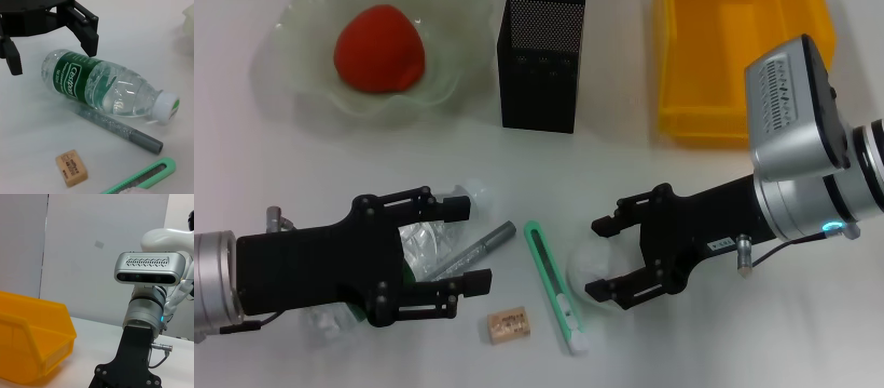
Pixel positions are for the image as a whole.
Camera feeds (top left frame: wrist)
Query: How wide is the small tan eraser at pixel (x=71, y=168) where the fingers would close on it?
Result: I'd put it at 2cm.
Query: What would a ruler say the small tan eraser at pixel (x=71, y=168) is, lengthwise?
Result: It measures roughly 3cm.
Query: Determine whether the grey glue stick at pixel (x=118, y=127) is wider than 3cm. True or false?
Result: false
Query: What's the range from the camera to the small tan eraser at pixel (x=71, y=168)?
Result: It's roughly 24cm from the lens.
